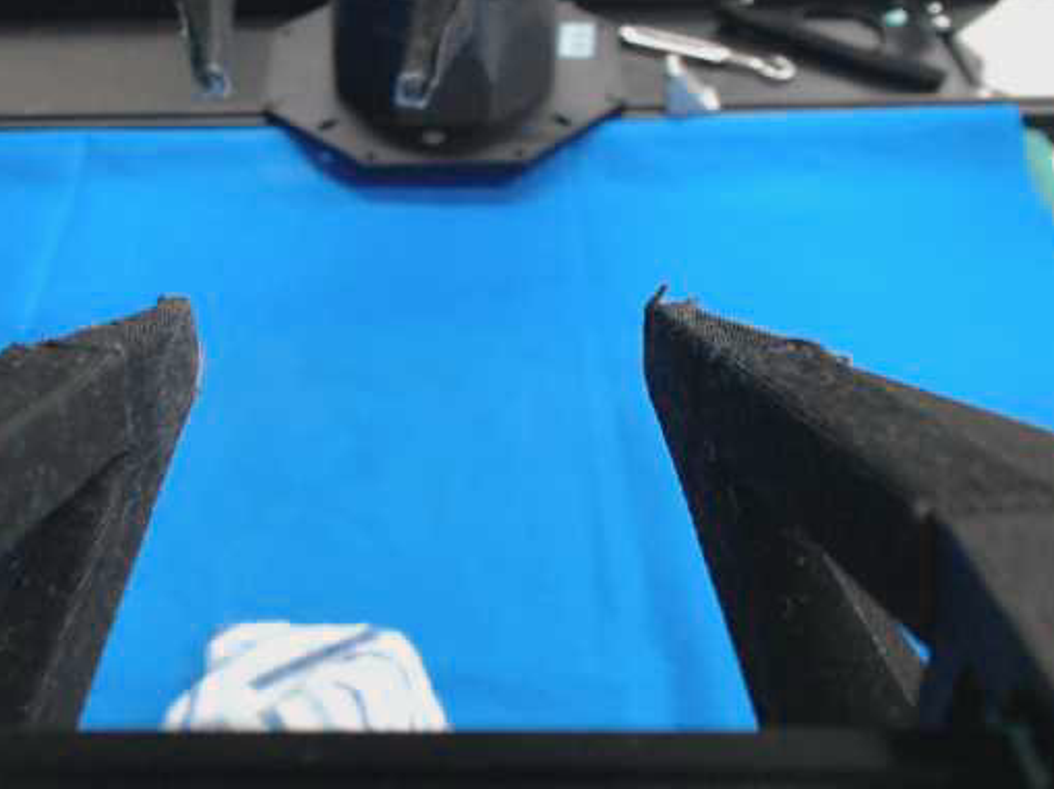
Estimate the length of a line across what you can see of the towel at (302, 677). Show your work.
Real size: about 7.5 cm
Opposite edges: (197, 677), (431, 677)
Size in pixels = 431 - 197 = 234 px
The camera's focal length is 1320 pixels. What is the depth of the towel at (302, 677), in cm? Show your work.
Depth = focal length * real size / size in pixels = 1320 * 7.5 / 234 = 42.3 cm
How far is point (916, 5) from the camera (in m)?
0.846
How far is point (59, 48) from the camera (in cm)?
84.7
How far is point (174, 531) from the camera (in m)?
0.517
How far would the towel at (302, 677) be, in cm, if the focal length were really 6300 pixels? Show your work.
Depth = focal length * real size / size in pixels = 6300 * 7.5 / 234 = 201.9 cm
